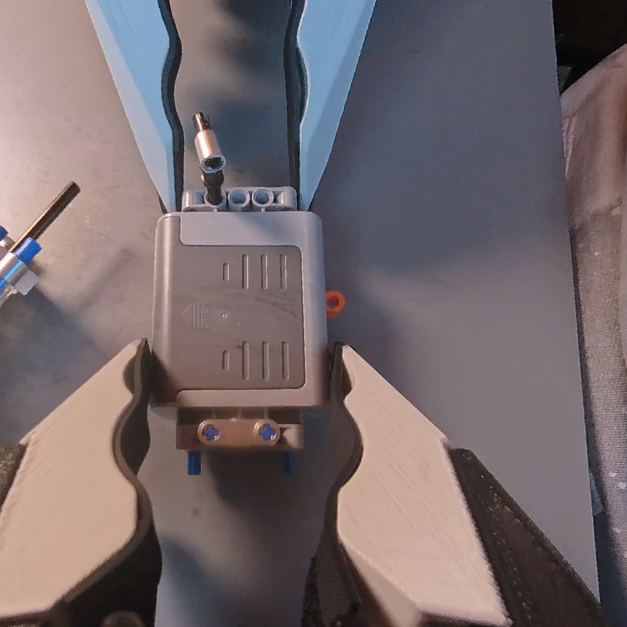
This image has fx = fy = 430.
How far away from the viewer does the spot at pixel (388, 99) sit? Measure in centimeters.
21.3
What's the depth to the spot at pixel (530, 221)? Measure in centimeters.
20.0
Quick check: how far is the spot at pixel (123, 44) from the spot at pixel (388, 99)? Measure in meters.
0.116
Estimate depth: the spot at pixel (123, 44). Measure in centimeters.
13.5
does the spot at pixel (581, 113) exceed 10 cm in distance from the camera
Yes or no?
yes
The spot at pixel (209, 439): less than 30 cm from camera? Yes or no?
yes
